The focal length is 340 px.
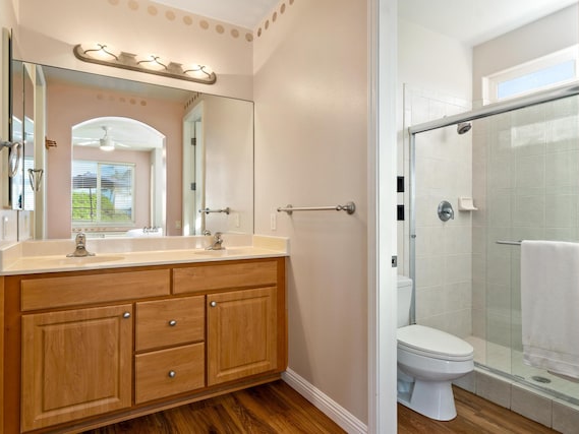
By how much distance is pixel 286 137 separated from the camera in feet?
7.44

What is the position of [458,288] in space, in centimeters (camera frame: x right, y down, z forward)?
(132, 56, 267)

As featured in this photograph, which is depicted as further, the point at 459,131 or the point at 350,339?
the point at 459,131

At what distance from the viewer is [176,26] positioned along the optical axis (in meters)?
2.40

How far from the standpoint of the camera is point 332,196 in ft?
6.15

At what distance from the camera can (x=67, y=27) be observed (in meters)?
2.08

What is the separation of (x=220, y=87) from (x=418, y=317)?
2.22m

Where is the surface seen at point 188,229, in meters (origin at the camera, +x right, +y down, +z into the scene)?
(-0.73, 0.09, 2.49)

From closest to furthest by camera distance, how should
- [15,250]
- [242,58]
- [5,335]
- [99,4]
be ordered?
[5,335] → [15,250] → [99,4] → [242,58]

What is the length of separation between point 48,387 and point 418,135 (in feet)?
8.59

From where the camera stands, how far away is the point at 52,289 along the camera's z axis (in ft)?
5.32

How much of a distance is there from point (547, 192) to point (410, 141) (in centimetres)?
100

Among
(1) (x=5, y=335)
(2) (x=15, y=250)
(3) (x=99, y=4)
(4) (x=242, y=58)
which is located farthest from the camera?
(4) (x=242, y=58)

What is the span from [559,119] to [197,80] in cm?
250

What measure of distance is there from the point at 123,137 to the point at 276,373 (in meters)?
1.86

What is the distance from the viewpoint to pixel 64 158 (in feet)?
6.94

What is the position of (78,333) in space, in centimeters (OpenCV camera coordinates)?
(-102, 57, 168)

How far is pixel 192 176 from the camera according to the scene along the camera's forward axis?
2.53 metres

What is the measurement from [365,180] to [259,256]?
2.86 feet

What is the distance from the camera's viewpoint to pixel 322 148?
6.37ft

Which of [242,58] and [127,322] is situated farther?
[242,58]

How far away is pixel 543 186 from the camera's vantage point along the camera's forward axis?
2.38 m
